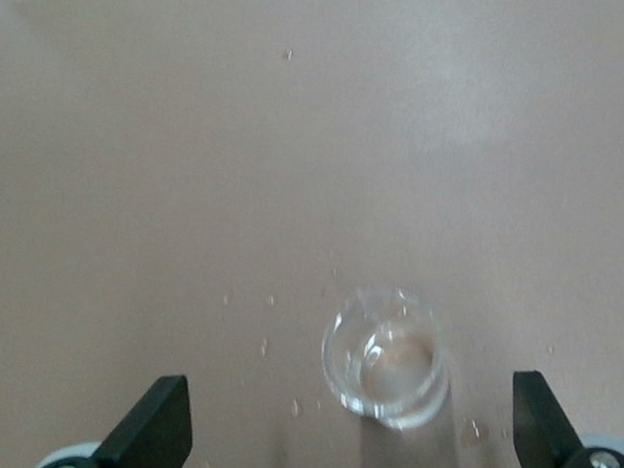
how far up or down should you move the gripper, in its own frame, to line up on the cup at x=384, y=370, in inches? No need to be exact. Down by 2 in.
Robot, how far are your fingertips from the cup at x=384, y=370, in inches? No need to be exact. 5 in.
